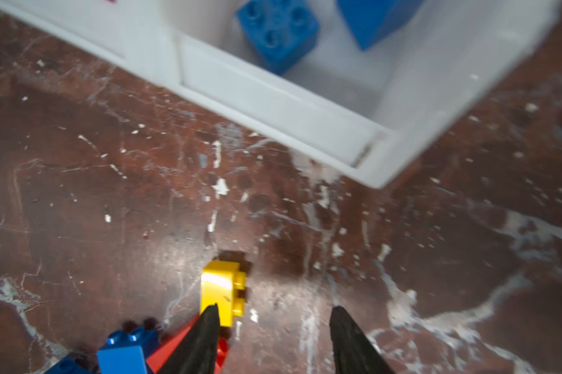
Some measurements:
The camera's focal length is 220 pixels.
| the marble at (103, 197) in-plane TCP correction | Left: 118 mm, up: 17 mm |
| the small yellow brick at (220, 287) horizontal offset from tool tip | Left: 31 mm |
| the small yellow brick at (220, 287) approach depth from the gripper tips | 29 mm |
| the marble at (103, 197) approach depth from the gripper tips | 69 mm |
